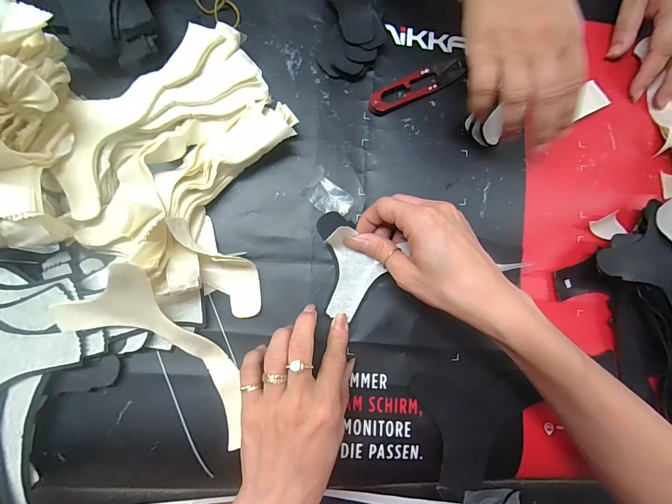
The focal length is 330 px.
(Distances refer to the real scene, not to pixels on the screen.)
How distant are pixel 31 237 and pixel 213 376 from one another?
164 mm

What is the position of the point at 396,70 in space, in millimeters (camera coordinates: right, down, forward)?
(57, -171, 314)

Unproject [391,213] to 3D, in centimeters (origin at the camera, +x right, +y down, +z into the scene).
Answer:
(4.2, -2.9, 25.5)

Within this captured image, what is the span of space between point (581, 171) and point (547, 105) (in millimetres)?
123

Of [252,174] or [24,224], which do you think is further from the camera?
[252,174]

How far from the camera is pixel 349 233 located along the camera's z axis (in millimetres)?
280

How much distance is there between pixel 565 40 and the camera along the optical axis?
9.21 inches

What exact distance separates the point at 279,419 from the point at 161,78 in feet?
0.87

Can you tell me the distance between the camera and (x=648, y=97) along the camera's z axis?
343 millimetres

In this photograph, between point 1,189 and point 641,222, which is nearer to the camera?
point 1,189

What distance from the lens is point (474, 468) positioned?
0.28 m

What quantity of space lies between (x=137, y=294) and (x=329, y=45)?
26.3 cm

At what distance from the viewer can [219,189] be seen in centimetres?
27.6

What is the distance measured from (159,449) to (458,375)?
25.4 cm

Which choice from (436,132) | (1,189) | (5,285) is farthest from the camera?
(436,132)

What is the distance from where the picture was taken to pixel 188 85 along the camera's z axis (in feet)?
0.86

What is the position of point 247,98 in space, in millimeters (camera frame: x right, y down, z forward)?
(-73, -127, 277)

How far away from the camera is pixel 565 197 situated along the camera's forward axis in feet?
1.06

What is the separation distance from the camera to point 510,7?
0.23m

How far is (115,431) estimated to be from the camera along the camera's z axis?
0.26 m

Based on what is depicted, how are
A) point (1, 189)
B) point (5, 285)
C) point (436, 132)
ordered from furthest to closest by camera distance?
point (436, 132)
point (5, 285)
point (1, 189)

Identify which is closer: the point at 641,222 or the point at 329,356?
the point at 329,356

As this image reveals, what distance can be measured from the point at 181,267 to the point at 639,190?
16.92 inches
